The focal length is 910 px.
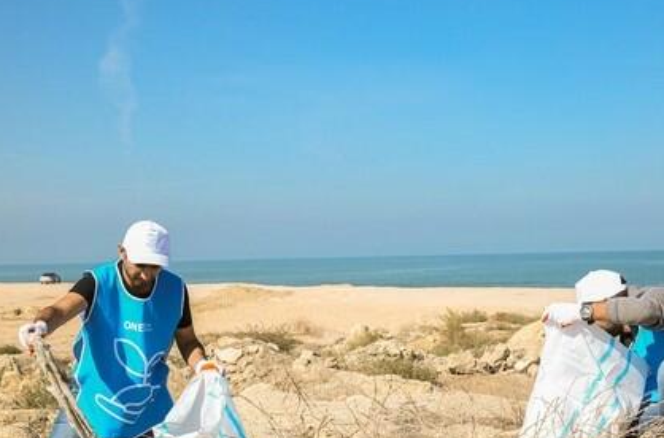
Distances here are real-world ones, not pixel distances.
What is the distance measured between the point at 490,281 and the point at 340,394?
5699 centimetres

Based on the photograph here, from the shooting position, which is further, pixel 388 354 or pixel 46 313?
pixel 388 354

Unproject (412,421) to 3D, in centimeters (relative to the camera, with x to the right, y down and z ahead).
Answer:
(35, 89, 395)

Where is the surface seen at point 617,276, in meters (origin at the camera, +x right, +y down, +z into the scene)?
(1.28, 0.26, 4.00)

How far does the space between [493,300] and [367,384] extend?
68.6 ft

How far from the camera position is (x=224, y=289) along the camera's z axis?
3033 cm

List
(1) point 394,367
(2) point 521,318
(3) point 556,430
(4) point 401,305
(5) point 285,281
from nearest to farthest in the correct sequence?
1. (3) point 556,430
2. (1) point 394,367
3. (2) point 521,318
4. (4) point 401,305
5. (5) point 285,281

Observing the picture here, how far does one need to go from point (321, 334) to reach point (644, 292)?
1485cm

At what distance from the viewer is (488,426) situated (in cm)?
644

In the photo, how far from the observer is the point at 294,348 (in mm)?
13893

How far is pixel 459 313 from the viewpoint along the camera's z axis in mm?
20705

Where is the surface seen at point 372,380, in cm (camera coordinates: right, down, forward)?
(42, 167, 933)

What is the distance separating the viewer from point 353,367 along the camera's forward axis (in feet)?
35.8

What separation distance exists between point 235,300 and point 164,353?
23482 mm

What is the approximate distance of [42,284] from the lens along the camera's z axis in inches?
1599

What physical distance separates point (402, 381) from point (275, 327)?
388 inches

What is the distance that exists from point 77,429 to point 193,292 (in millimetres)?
28643

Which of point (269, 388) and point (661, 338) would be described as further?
point (269, 388)

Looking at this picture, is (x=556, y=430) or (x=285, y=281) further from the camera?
(x=285, y=281)

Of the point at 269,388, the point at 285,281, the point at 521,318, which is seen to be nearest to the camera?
the point at 269,388

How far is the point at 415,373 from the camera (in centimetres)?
1034

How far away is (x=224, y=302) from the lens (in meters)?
26.9

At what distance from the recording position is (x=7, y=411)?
6.42 m
